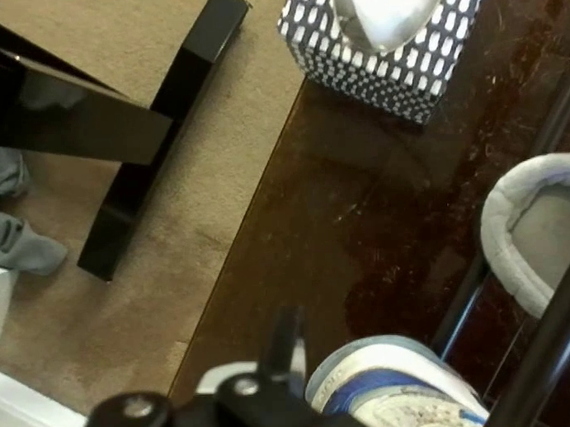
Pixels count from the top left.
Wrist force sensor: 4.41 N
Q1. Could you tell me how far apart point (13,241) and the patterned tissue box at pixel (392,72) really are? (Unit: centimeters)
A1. 123

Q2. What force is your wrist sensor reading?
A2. My wrist force sensor reads 4.41 N.

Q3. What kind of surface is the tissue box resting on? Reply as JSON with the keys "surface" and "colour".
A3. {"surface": "smooth, shiny flat top", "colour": "dark brown"}

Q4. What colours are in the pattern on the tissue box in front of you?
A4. Black and white

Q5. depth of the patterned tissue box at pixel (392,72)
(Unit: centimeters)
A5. 38

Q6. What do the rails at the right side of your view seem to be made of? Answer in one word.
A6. Metal

